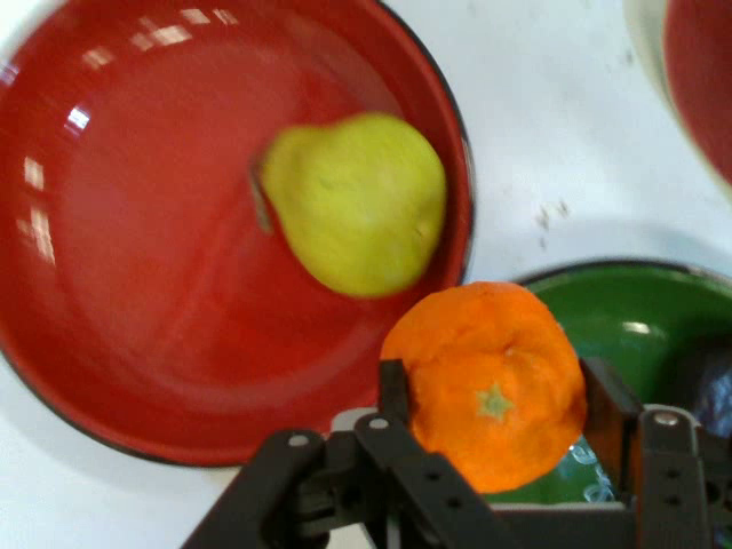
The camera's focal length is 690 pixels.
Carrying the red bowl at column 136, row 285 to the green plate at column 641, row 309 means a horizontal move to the right in the frame.
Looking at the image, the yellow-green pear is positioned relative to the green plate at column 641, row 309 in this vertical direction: up.
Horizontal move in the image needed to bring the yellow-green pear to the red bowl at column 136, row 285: left.
